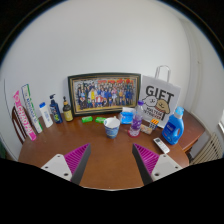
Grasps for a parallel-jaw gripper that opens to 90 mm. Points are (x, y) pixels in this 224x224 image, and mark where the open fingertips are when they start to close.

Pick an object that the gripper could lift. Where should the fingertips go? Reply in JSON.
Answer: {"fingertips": [[103, 129], [119, 130]]}

